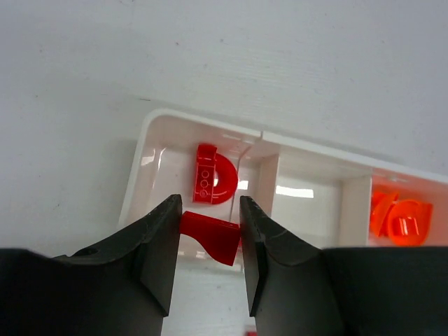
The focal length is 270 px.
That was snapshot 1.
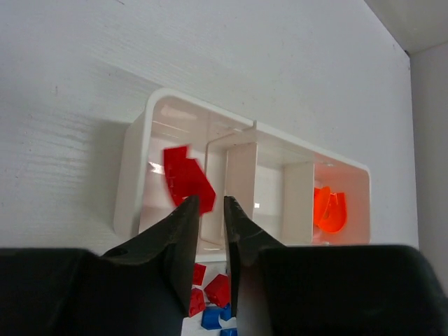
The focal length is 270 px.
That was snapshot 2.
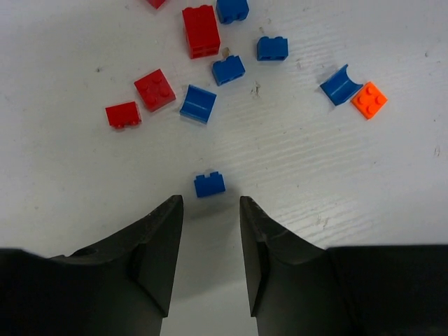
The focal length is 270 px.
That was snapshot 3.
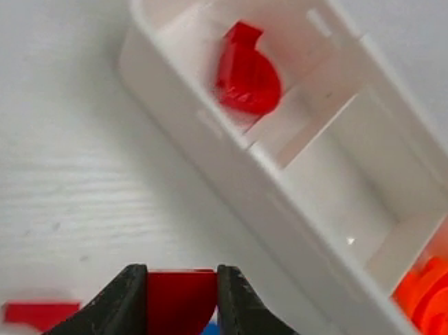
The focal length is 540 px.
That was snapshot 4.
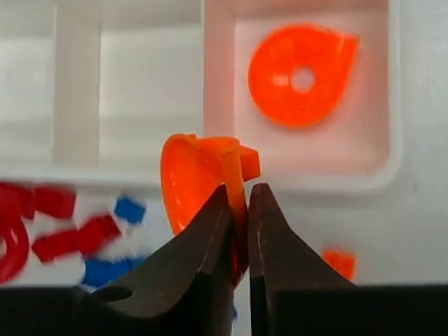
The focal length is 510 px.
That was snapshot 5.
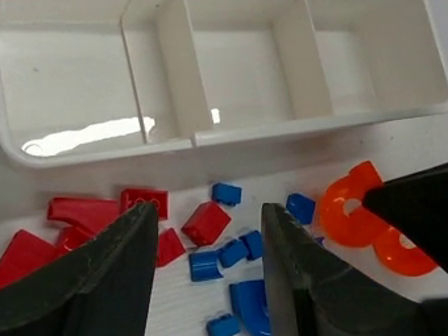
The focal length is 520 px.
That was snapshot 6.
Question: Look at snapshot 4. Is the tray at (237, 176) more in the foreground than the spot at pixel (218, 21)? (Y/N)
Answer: Y.

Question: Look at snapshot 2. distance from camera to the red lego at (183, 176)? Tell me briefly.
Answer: 6.6 in or so.

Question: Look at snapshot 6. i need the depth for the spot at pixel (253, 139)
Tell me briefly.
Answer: The depth is 10.0 in.

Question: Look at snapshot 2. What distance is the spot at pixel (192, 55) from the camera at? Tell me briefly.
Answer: 9.7 in.

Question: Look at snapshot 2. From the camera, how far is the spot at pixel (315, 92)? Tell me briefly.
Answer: It's about 14.8 in away.

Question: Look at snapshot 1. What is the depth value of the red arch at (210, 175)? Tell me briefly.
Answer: Somewhere near 9.0 in.

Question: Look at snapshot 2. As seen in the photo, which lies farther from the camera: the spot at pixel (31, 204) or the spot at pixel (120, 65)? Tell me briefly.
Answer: Looks like the spot at pixel (120, 65).

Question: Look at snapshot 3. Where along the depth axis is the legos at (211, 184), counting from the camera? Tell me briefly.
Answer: Depth: 5.9 in.

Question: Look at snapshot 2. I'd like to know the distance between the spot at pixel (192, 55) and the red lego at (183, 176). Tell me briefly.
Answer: It's about 5.3 in.

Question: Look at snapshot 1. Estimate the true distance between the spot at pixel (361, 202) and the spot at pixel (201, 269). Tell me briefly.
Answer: approx 5.9 in

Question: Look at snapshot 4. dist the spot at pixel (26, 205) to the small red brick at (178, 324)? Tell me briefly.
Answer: Roughly 5.4 in in a straight line.

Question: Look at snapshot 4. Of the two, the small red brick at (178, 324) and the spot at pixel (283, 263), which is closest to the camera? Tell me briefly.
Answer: The small red brick at (178, 324) sits closer.

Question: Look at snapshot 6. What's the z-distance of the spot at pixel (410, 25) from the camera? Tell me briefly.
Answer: It's about 13.8 in away.

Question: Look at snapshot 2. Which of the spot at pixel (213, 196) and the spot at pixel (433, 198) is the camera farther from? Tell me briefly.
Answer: the spot at pixel (433, 198)

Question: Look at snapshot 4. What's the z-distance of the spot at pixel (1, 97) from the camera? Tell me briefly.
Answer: That's 10.0 in.

